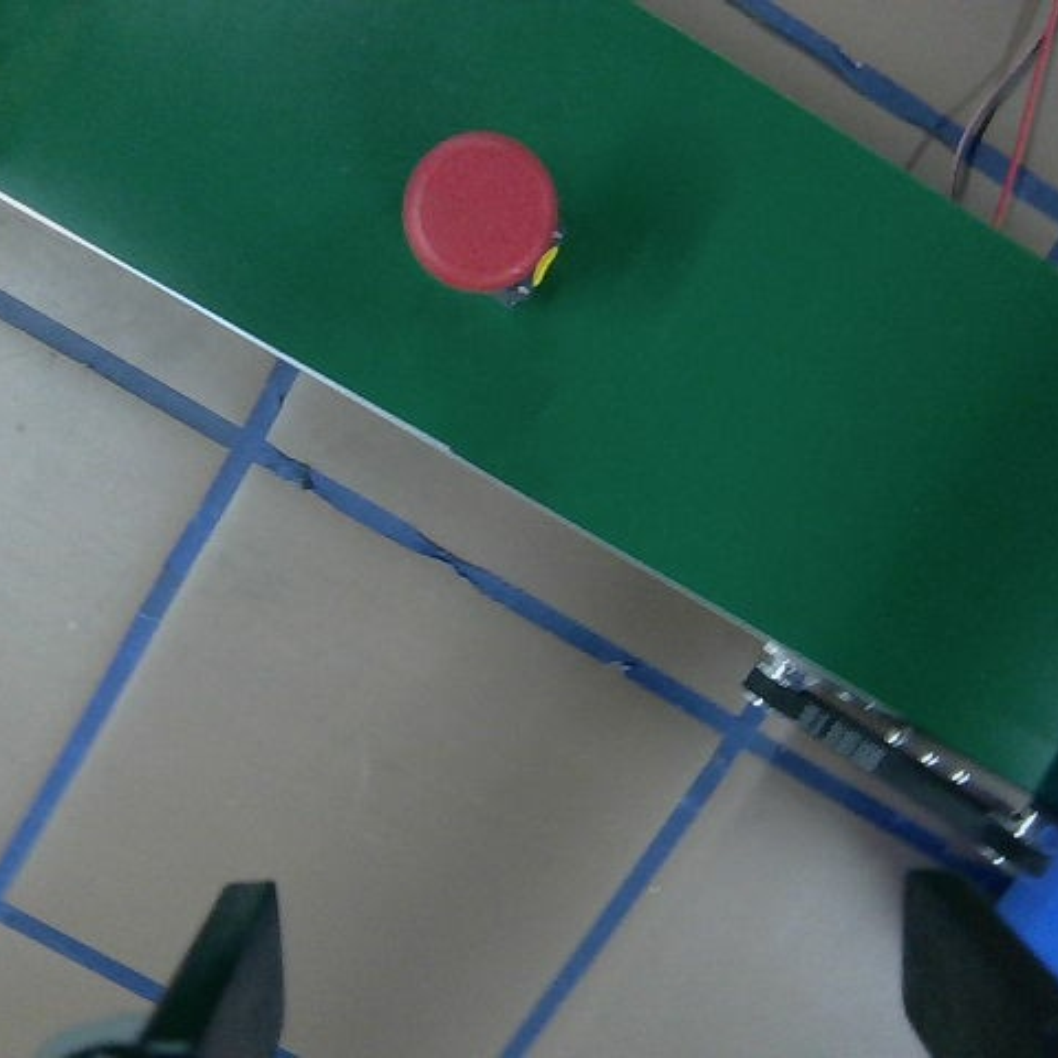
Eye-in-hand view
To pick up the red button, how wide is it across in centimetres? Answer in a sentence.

The real width of the red button is roughly 3.9 cm.

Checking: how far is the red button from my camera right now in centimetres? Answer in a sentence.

Relative to the camera, the red button sits at a depth of 26.1 cm.

